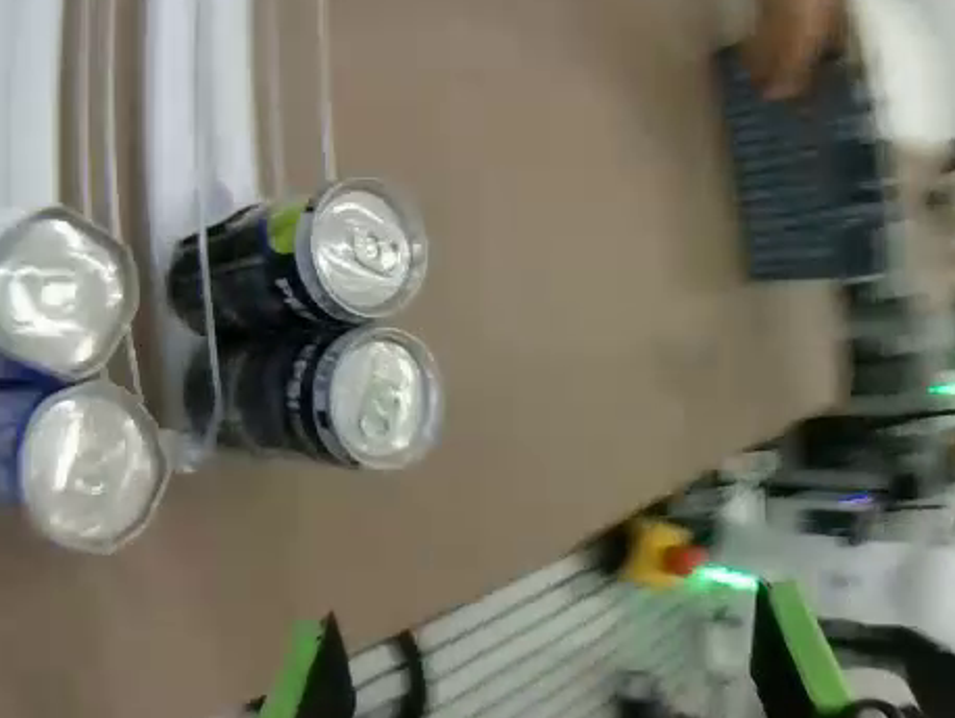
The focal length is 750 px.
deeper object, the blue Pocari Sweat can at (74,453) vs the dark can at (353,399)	dark can
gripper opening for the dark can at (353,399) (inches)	1.9
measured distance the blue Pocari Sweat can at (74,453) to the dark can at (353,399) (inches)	4.1
